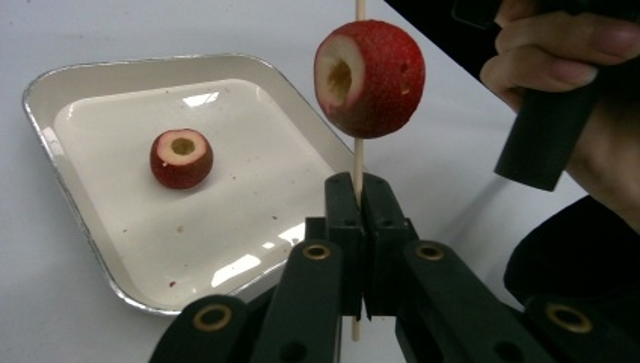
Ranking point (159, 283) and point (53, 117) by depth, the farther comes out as point (53, 117).
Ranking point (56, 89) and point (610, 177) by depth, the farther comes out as point (56, 89).
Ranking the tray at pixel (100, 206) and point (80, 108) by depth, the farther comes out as point (80, 108).
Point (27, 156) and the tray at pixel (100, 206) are 1.7 in apart.
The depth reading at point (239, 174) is 7.6 in.
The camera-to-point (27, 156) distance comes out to 6.1 in.
